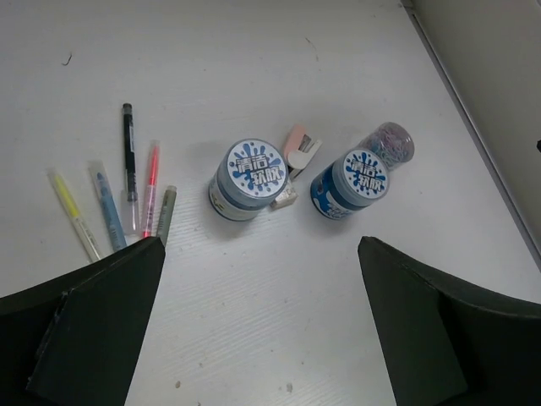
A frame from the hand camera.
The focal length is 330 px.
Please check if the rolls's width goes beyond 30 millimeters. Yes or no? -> yes
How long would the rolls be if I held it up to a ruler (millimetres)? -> 89 millimeters
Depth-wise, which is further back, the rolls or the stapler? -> the stapler
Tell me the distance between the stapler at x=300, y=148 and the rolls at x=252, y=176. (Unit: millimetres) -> 113 millimeters
